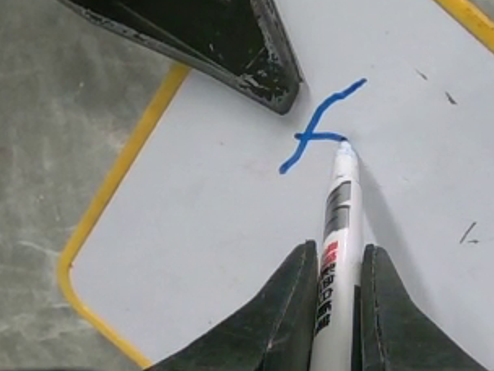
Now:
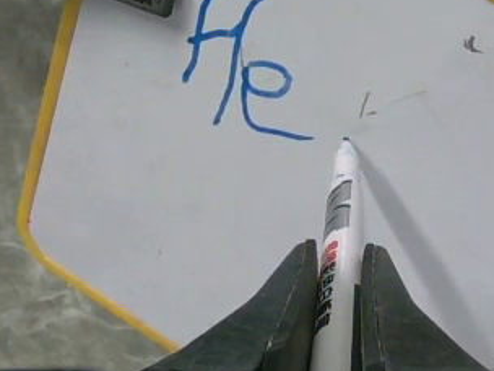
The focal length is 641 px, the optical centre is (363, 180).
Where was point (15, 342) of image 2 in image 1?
[24, 348]
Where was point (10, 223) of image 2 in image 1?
[32, 223]
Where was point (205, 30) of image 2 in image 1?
moved
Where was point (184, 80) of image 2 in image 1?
moved
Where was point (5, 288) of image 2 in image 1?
[19, 290]
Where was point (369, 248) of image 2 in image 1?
on the gripper
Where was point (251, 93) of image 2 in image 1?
moved
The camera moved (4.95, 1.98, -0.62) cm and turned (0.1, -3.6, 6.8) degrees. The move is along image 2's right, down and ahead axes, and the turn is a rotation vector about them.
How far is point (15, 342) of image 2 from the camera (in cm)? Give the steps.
Same point in image 1: (24, 348)
Lens distortion: small
Without the rotation = (24, 348) rotated by (-0.1, 3.6, -6.8) degrees = (95, 380)
Shift in x = 95 - 15 = 80 px
Pixels from centre = 95 - 363 = -268 px
Depth = (focal length * move right - pixels from centre * move ahead) / shift = (641 * 4.95 - (-268) * (-0.62)) / 80 = (3172.95 - 166.16) / 80 = 3006.79 / 80 = 37.6 cm
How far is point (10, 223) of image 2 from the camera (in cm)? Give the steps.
Same point in image 1: (32, 223)
Lens distortion: small
Without the rotation = (32, 223) rotated by (-0.1, 3.6, -6.8) degrees = (89, 258)
Shift in x = 89 - 10 = 79 px
Pixels from centre = 89 - 363 = -274 px
Depth = (focal length * move right - pixels from centre * move ahead) / shift = (641 * 4.95 - (-274) * (-0.62)) / 79 = (3172.95 - 169.88) / 79 = 3003.07 / 79 = 38.0 cm
